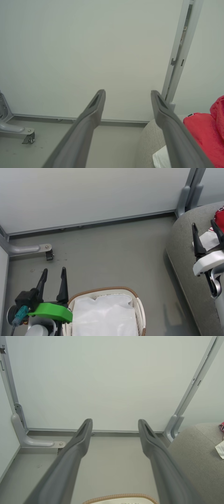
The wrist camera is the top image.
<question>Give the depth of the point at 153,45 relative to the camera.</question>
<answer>About 21.5in.</answer>
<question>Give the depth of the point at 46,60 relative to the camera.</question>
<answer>About 24.7in.</answer>
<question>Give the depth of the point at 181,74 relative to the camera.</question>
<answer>About 23.3in.</answer>
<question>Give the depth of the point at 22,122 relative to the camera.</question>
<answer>About 33.3in.</answer>
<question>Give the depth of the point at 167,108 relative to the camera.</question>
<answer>About 3.2in.</answer>
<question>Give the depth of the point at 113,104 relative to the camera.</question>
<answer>About 28.0in.</answer>
